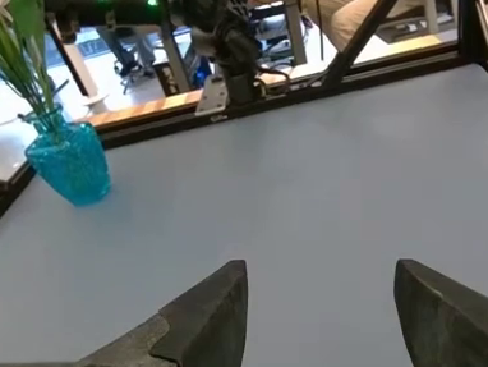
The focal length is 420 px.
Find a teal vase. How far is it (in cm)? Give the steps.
Position in the image: (64, 154)
Edge pixels: (51, 112), (82, 205)
Size in the image = sqrt((82 - 51)^2 + (205 - 112)^2) = 98 px
Real size ≈ 12.4 cm
Distance from the camera = focal length * real size / size in the image = 420 * 12.4 / 98 = 53.1 cm
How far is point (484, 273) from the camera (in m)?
0.323
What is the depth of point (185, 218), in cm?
47.8
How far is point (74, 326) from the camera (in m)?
0.376
